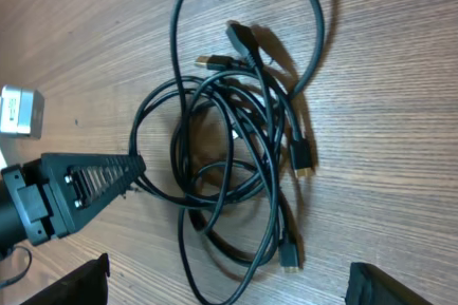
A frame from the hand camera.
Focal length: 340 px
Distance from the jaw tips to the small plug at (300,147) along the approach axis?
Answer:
15.9 centimetres.
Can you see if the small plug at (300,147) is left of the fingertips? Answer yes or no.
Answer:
No.
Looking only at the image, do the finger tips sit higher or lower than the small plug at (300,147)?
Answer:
Lower.
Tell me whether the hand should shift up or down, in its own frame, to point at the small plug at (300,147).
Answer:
Down.
